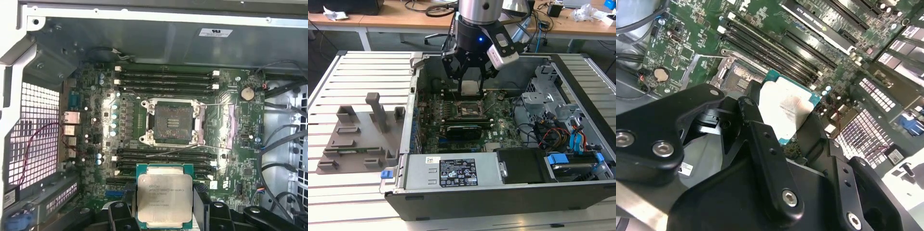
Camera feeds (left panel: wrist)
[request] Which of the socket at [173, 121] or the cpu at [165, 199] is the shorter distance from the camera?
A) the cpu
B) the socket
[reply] A
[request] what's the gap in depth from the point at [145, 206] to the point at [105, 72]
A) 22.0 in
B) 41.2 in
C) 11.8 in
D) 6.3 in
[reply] D
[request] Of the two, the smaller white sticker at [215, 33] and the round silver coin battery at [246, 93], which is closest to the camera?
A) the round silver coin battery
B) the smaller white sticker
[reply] B
